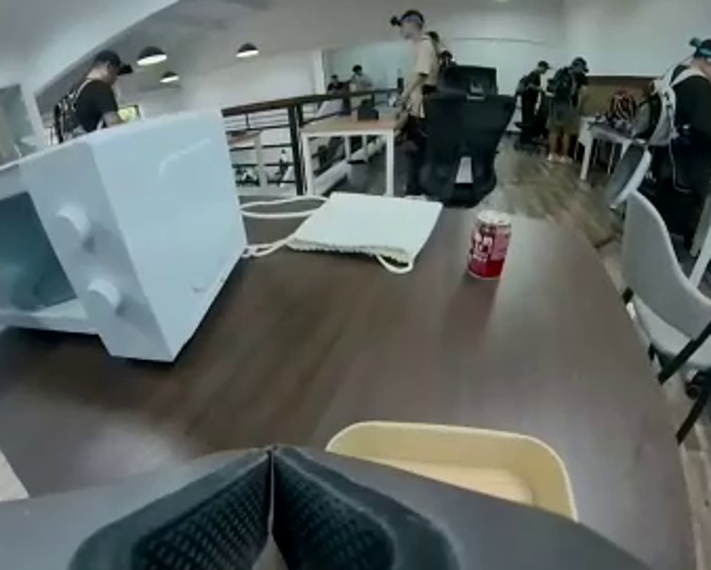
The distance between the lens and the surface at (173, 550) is 4.9 centimeters.
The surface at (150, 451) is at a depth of 22.4 centimeters.
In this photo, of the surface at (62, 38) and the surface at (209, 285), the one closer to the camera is the surface at (209, 285).
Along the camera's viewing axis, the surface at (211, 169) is 38.5 centimeters out.
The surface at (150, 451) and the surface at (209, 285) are 22.1 centimeters apart.
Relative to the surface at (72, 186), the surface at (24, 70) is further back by 224.3 centimeters.
